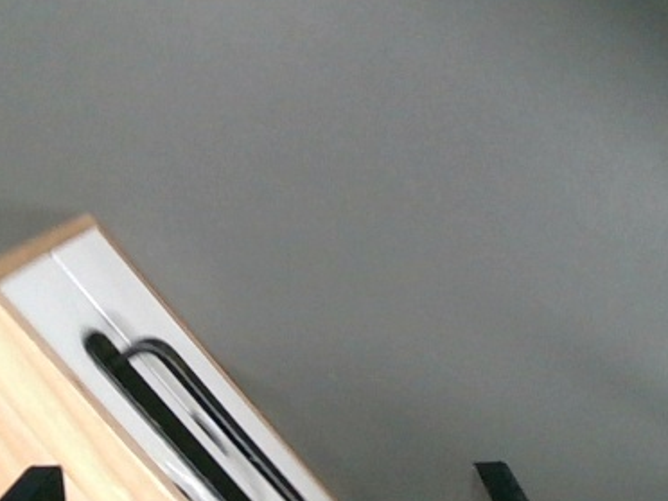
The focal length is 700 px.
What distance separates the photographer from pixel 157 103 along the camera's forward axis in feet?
1.76

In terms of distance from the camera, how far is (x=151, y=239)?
21.89 inches

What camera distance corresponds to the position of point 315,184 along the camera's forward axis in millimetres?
555

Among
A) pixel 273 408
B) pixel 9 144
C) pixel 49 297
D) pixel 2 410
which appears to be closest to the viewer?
pixel 2 410

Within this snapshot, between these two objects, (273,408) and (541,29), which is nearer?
(541,29)

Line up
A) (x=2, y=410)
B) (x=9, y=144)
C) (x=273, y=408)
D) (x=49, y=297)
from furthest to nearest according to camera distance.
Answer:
1. (x=273, y=408)
2. (x=9, y=144)
3. (x=49, y=297)
4. (x=2, y=410)

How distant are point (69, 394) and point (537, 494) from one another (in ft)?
1.42

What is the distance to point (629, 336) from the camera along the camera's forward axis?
593mm

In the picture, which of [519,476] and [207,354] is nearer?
[207,354]

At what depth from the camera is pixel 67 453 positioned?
36.3 cm

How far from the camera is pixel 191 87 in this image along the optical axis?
1.753ft

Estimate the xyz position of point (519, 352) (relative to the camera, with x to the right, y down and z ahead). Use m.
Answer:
(0.156, 0.086, 0.591)

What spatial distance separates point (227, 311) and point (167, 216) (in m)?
0.09

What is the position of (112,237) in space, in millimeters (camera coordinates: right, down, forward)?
(-178, -10, 554)

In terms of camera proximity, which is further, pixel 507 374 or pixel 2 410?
pixel 507 374

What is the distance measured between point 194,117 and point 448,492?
15.18 inches

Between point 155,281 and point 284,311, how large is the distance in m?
0.11

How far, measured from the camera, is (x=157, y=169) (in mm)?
545

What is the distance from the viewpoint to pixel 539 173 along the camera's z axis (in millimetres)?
562

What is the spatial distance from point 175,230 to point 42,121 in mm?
133

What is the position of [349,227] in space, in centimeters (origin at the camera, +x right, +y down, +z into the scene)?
(1.2, -1.9, 56.3)

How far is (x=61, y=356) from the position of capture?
0.37m

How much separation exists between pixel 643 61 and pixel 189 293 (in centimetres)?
40.5
